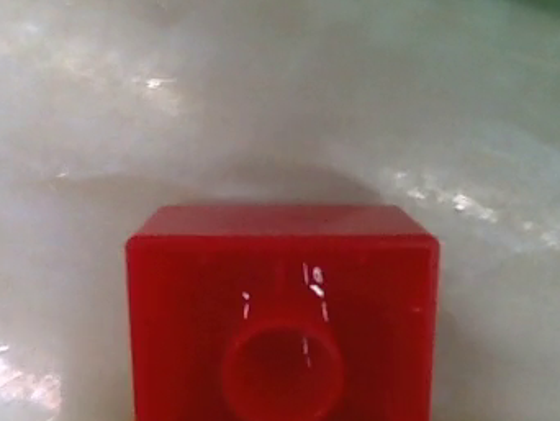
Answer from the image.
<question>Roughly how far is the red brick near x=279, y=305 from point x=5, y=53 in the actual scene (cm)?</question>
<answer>5 cm</answer>
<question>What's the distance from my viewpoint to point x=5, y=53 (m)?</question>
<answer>0.08 m</answer>
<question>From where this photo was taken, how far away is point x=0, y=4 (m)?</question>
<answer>0.08 m</answer>
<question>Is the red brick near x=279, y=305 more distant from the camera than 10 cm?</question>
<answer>No</answer>
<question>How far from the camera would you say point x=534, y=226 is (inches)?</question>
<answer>3 in</answer>
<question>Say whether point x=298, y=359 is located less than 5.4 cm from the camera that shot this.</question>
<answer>No</answer>
